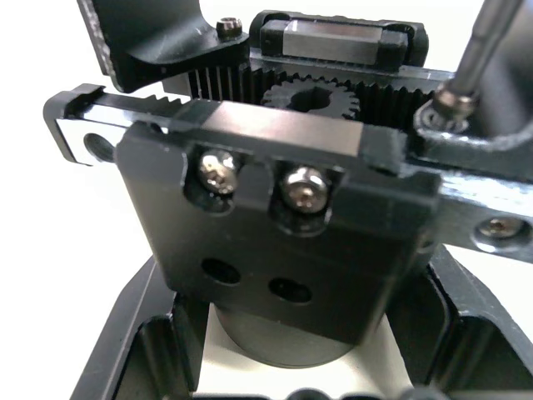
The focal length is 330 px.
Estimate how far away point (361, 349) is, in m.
0.086
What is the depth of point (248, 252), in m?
0.044
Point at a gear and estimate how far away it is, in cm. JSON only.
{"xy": [322, 97], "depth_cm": 5.7}
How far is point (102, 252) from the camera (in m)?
0.106
